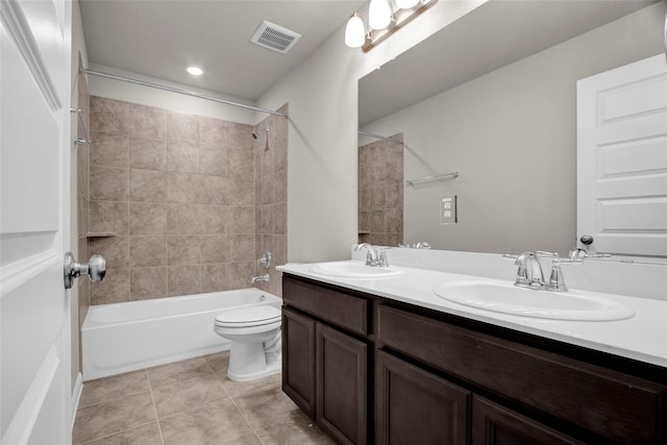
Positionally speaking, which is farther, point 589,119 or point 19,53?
point 589,119

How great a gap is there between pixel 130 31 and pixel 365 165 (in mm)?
1962

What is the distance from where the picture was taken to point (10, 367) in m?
0.30

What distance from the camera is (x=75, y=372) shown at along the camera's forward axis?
2105 mm

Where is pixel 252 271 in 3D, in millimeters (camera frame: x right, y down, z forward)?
(-887, 538, 3732)

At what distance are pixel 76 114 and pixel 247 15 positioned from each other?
4.13ft

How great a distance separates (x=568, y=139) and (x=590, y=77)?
211 millimetres

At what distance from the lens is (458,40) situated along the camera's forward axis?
162 cm

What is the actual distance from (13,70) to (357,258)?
203cm

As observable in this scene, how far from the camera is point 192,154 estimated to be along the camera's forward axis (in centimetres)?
338

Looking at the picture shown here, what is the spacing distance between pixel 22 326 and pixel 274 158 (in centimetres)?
306

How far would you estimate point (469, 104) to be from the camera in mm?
1568

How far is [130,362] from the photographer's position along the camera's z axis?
2492mm

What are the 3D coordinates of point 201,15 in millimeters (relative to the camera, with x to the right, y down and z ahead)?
(-872, -1371, 2246)

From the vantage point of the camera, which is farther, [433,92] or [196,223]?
[196,223]

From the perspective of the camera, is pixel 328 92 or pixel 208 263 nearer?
pixel 328 92

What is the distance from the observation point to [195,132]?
11.1 ft

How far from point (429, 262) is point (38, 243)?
1.60m

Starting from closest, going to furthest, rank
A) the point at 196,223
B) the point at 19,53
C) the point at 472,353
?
the point at 19,53 < the point at 472,353 < the point at 196,223

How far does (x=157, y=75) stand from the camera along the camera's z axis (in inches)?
124

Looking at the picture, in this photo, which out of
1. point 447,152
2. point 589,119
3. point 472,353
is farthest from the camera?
point 447,152

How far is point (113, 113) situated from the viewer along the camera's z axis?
298cm

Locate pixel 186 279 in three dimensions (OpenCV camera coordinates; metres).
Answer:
(-1.45, 0.56, 3.34)
